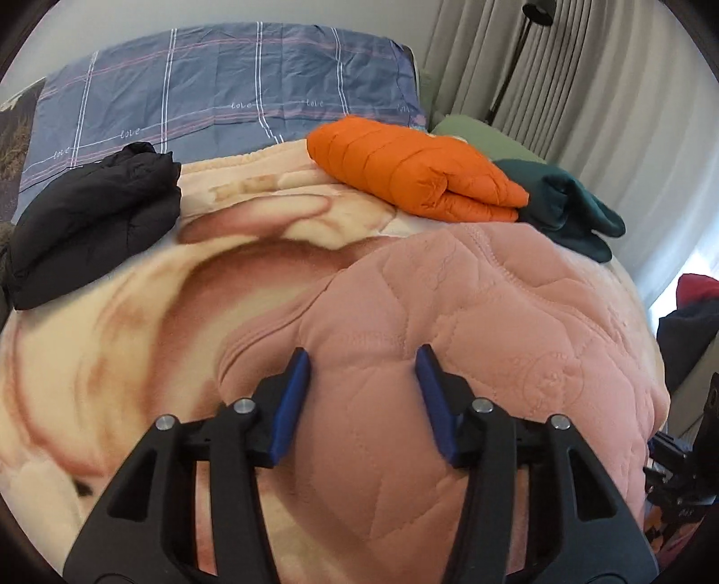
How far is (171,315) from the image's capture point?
173 mm

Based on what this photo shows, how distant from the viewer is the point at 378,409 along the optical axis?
10.0cm

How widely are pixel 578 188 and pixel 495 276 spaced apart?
368 millimetres

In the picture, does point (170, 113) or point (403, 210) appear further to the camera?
point (170, 113)

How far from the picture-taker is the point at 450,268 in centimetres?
14.8

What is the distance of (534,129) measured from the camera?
0.853 meters

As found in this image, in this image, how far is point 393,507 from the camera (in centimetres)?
7.5

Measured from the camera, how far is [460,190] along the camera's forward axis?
29.9cm

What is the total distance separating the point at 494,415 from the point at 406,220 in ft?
0.870

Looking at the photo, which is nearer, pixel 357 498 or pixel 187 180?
pixel 357 498

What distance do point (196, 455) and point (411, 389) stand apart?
8.3 centimetres

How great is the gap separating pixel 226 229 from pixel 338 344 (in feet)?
0.634

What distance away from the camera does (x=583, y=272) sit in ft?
1.051

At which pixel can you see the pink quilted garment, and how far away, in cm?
(472, 315), 12.8 cm

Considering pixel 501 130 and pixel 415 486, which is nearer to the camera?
pixel 415 486

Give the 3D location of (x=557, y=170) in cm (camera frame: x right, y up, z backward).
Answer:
(32.8, 19.3, -34.3)

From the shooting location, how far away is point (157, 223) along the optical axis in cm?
21.0

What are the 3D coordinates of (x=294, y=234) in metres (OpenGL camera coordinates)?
(-0.063, 0.050, -0.258)
